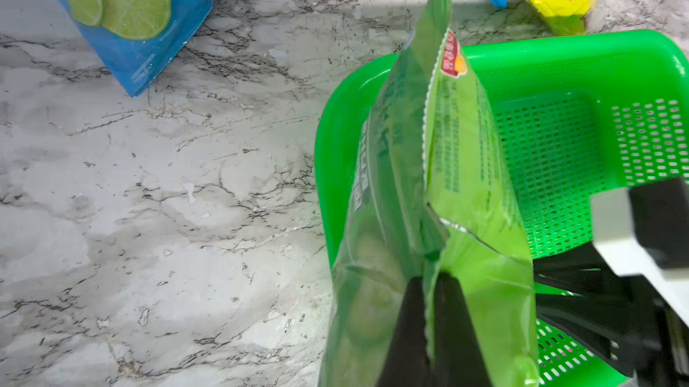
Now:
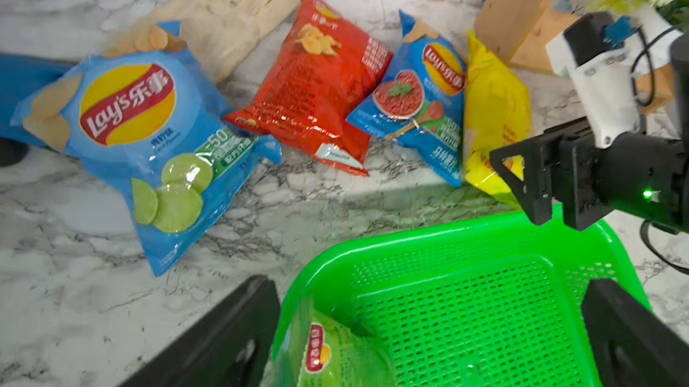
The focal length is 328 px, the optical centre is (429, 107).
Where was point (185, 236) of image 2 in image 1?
[158, 47]
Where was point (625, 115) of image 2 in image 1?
moved
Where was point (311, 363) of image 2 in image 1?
moved
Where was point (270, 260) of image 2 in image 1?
[277, 83]
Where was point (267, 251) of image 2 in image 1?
[272, 73]
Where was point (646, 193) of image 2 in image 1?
moved
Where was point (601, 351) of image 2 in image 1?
on the gripper
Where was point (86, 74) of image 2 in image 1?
out of view
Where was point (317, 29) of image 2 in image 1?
out of view
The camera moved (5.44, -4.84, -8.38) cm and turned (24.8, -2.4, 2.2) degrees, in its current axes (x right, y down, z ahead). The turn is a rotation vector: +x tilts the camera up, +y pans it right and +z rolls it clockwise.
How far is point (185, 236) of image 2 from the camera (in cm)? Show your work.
In image 1: (158, 47)
Lens distortion: small, but non-square pixels can throw off triangulation
Depth ≈ 31.9 cm
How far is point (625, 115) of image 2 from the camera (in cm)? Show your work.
In image 1: it moved, so can't triangulate
Depth ≈ 23.9 cm
